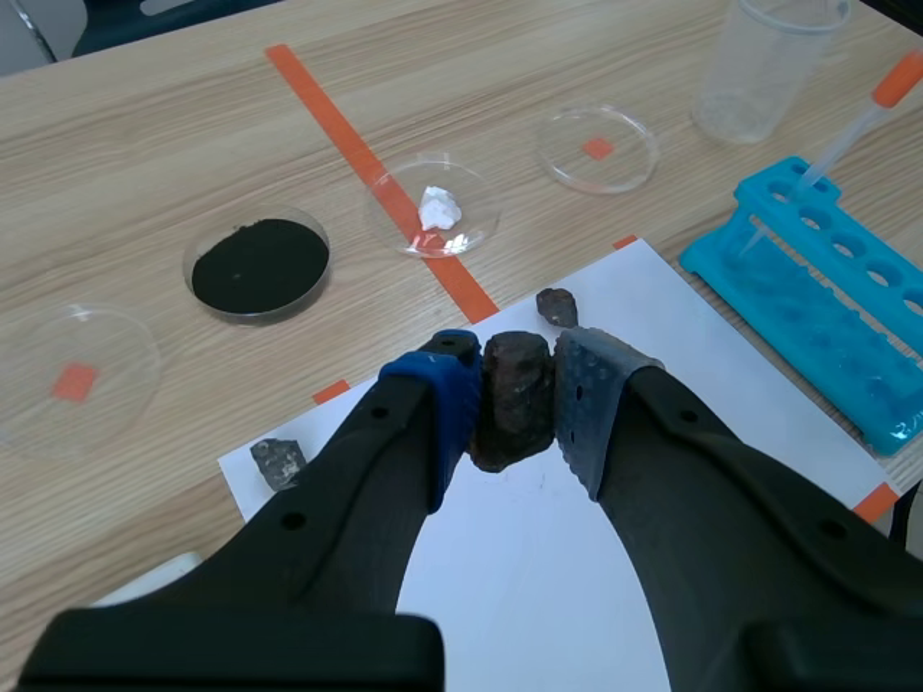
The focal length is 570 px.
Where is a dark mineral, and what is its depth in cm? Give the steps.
Location: (514, 431)
Edges: (507, 467), (529, 333)
Size in pixels = √((529 - 507)² + (467 - 333)²) = 136 px
Actual size ≈ 3.3 cm
Distance from the camera = focal length × actual size / size in pixels = 570 × 3.3 / 136 = 13.8 cm
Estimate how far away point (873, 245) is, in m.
0.287
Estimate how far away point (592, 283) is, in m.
0.355
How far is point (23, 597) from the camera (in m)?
0.248
